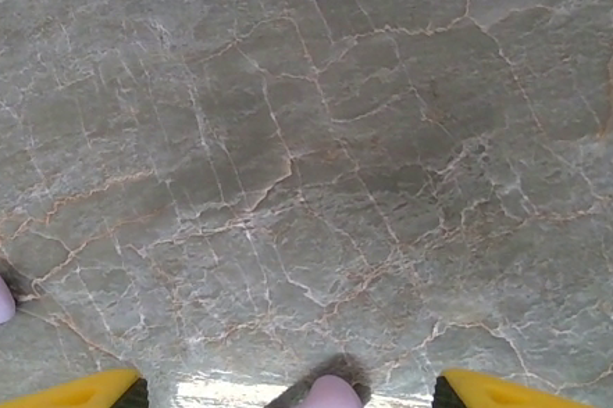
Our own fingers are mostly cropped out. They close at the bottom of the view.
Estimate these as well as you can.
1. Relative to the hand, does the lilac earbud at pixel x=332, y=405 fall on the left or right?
From what I can see, right.
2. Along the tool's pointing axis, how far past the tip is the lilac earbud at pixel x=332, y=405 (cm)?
That'd be 3.3 centimeters.
